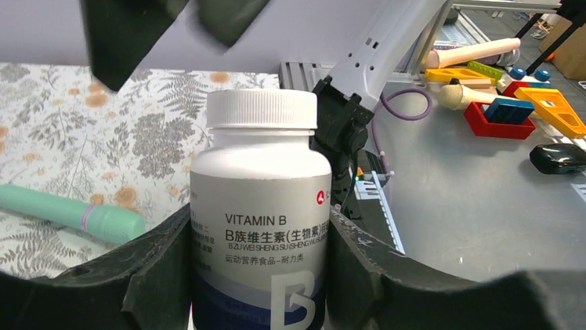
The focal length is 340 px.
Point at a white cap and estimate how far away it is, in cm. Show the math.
Pixel: (261, 108)
Edges: (206, 108), (316, 109)
Span in the image = sqrt((316 - 206)**2 + (109 - 108)**2) = 110 px
Real span ~ 3.6 cm
Depth = focal length * real span / span in the image = 340 * 3.6 / 110 = 11.1 cm
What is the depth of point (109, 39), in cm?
14.8
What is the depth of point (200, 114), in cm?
61.5
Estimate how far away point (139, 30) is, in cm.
15.7
